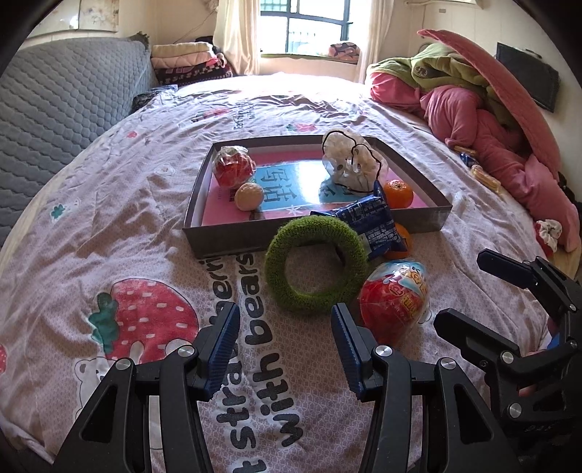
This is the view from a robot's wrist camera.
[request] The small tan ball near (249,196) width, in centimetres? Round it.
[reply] ~3 cm
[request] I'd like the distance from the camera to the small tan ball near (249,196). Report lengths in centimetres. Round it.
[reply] ~24 cm
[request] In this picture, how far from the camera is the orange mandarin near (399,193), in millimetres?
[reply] ~233 mm
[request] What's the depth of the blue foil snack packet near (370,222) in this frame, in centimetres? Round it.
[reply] ~17 cm
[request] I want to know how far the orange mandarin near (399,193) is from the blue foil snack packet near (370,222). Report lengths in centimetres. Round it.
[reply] ~10 cm
